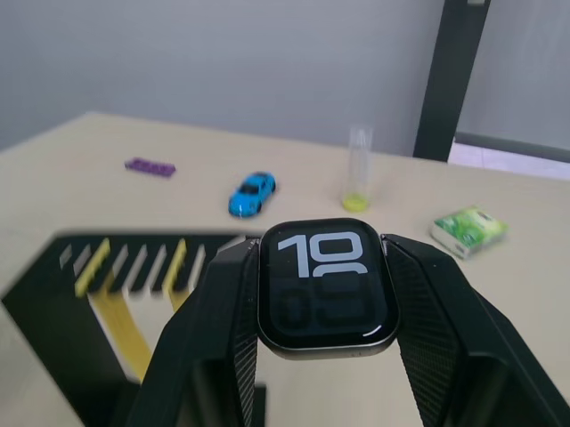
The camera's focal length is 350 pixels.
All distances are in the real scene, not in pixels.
Pixel (229,200) lies at a distance from pixel (21,301) of about 34.1 centimeters.
The image puts pixel (451,261) at a depth of 7.4 centimeters.
Seen from the camera, pixel (530,15) lies further off than pixel (229,200) by about 16.3 centimeters.
Along the camera's viewing axis, pixel (30,283) is 17.8 centimeters out.
Pixel (21,301) sits 17.4 centimeters from the camera.
The distance from the camera to pixel (425,275) is 7.1 centimeters.
Pixel (410,92) has a depth from the camera of 80.6 centimeters.
